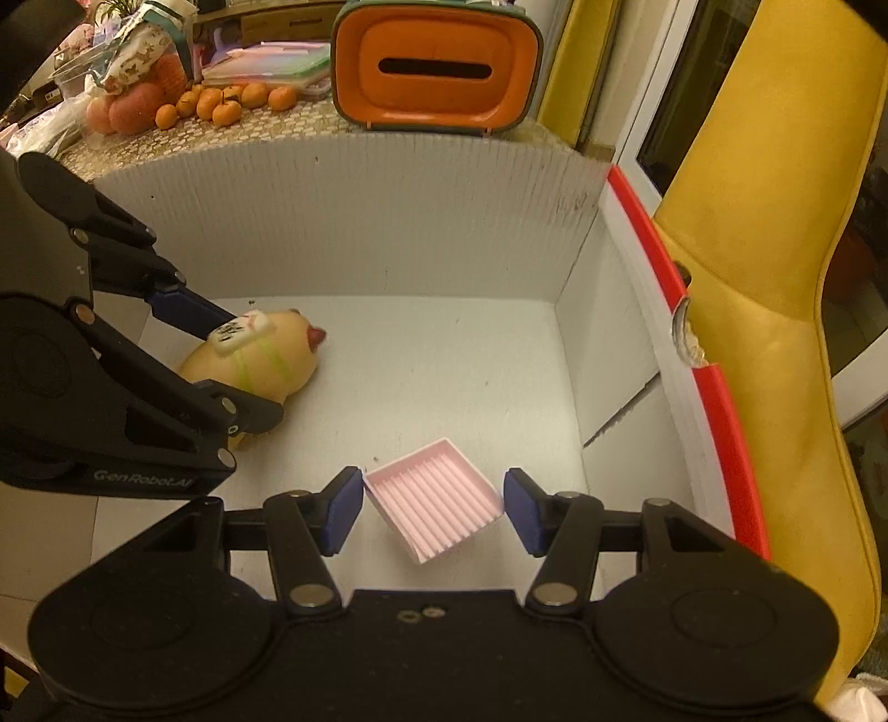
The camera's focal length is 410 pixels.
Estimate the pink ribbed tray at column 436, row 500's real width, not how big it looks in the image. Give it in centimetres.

3.7 centimetres

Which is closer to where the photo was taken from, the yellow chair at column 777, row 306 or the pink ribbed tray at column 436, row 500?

the pink ribbed tray

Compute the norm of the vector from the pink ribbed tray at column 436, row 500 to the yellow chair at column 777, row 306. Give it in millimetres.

323 millimetres

